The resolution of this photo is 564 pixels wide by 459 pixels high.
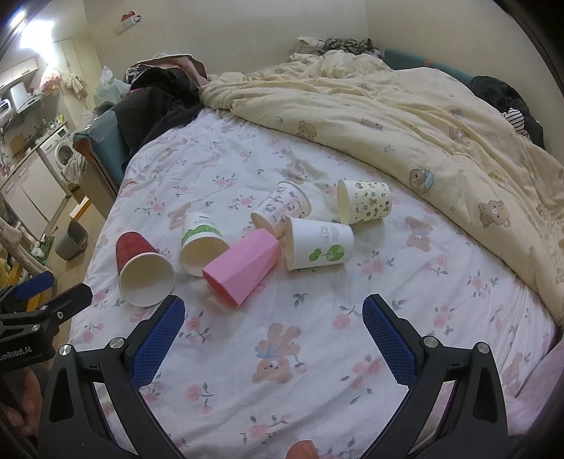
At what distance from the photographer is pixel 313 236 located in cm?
25.7

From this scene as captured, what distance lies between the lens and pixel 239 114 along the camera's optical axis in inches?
25.51

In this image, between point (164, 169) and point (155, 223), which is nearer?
point (155, 223)

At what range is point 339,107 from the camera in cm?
45.7

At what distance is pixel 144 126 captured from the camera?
67.3cm

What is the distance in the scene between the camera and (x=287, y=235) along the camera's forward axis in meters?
0.281

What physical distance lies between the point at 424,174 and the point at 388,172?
0.248 feet

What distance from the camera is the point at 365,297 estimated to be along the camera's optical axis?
25.2 cm

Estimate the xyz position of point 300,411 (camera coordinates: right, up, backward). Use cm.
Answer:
(2.8, -18.1, -16.7)

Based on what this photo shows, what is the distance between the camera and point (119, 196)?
1.501 feet

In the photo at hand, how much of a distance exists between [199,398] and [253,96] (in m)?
0.778

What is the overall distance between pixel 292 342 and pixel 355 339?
0.074 meters

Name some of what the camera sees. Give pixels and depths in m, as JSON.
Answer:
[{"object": "pink faceted plastic cup", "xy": [243, 268], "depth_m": 0.249}, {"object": "floral white bedsheet", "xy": [317, 353], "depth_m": 0.216}, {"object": "rumpled cream bear-print quilt", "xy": [423, 124], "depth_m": 0.402}]

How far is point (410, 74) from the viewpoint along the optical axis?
0.530 m

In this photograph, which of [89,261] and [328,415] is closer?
[328,415]

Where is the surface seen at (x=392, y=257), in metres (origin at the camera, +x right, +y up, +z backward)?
(0.169, -0.032, -0.274)

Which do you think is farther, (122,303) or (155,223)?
(155,223)

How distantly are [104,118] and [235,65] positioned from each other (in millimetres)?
1065
